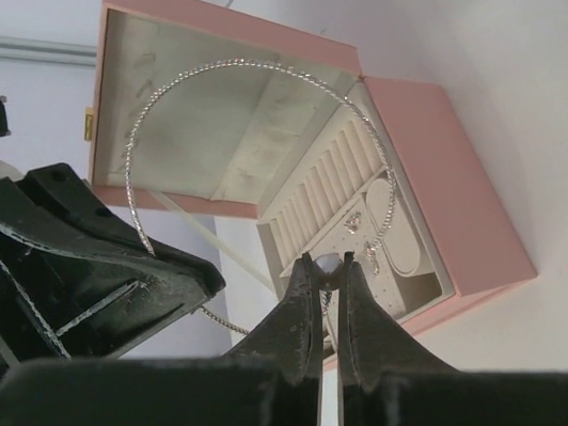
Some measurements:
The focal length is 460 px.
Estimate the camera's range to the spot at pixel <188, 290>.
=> 193 millimetres
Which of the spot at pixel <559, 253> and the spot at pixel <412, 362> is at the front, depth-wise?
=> the spot at pixel <412, 362>
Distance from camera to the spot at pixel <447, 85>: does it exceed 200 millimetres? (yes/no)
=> yes
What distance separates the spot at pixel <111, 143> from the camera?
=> 395 millimetres
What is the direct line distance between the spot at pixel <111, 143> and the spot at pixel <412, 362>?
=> 370 millimetres
